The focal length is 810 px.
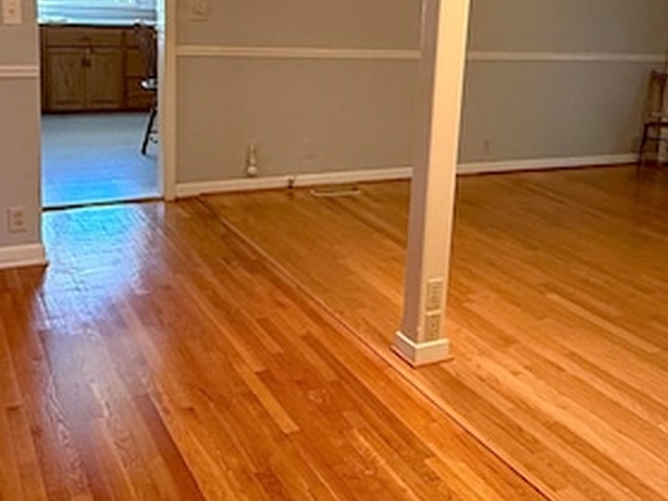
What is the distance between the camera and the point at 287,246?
15.1 ft

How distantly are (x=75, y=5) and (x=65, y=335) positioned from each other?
19.6ft

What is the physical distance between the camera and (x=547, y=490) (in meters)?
2.55

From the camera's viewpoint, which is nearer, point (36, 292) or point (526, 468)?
point (526, 468)

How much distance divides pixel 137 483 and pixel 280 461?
43 centimetres

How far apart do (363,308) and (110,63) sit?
5.46 m

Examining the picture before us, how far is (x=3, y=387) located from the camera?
3.05m

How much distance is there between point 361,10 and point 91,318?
10.0 ft

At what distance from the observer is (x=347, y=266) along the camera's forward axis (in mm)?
4336

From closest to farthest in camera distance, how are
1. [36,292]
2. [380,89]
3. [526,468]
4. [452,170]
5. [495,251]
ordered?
1. [526,468]
2. [452,170]
3. [36,292]
4. [495,251]
5. [380,89]

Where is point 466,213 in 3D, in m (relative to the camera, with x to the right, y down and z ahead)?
(0.90, -0.26, 5.38)

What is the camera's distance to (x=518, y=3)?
6.13 m

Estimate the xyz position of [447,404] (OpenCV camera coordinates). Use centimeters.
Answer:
(42, 55, 301)

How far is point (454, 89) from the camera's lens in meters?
2.99

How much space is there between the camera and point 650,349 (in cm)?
346

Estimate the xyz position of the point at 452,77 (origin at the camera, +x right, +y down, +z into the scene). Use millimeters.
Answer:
(451, -658, 2971)

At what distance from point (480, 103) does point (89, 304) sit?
3667mm

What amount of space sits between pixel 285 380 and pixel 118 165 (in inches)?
139

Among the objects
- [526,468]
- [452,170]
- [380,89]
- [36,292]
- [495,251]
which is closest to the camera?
[526,468]

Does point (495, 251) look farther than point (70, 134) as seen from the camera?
No

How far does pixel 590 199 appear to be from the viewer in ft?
19.2

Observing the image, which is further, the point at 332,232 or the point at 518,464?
the point at 332,232

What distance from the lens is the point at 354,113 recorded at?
5822 mm
